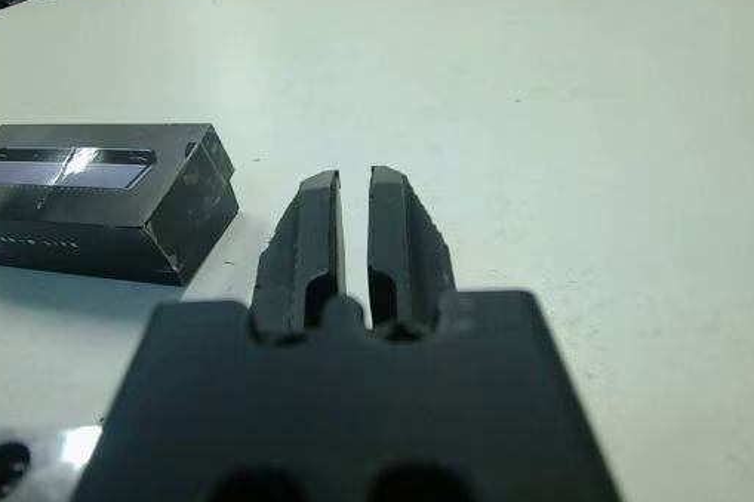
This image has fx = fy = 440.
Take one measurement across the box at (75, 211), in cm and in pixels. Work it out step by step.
Physical size: about 6.2 cm
Opposite edges: (75, 125), (75, 273)
Size in pixels = 273 - 125 = 148 px
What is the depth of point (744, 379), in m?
0.115
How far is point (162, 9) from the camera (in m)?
0.572
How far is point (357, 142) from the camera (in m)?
0.240
